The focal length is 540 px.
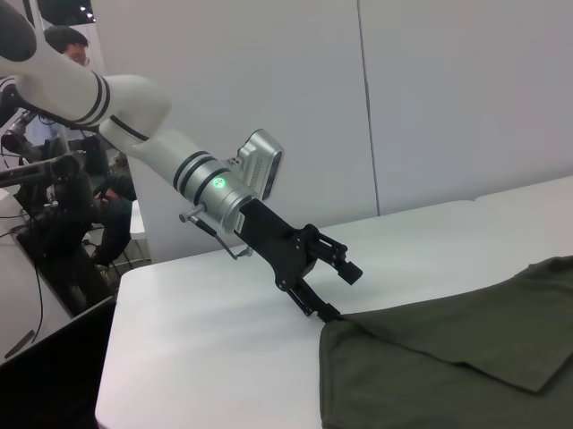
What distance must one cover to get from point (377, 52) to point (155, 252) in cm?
51.6

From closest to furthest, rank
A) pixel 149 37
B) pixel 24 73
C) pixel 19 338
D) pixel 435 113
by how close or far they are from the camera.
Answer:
pixel 24 73 → pixel 149 37 → pixel 435 113 → pixel 19 338

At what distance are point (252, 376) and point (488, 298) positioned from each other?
0.923 feet

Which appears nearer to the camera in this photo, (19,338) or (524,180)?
(524,180)

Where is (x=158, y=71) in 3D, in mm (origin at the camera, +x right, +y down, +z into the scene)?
(-210, -227, 861)

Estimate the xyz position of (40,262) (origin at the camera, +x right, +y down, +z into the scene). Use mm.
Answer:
(-836, 157, 1824)

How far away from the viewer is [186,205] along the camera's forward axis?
0.936 metres

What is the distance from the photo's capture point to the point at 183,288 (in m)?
0.792

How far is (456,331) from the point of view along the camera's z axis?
56.7cm

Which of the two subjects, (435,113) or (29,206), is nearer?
(435,113)

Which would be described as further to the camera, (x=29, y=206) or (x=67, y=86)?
(x=29, y=206)

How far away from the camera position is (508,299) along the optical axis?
23.98 inches

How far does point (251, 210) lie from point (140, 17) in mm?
409

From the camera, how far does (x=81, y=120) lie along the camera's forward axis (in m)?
0.577

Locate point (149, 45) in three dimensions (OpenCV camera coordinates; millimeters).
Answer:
(-219, -264, 845)

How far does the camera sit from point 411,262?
0.769 meters

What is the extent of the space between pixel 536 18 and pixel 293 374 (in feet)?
2.619

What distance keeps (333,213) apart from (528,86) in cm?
43.0

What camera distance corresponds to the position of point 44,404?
28.54 inches

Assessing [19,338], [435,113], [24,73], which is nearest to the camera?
[24,73]

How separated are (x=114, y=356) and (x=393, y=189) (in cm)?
59.1

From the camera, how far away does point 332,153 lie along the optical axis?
96.6cm

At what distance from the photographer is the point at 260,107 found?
913mm
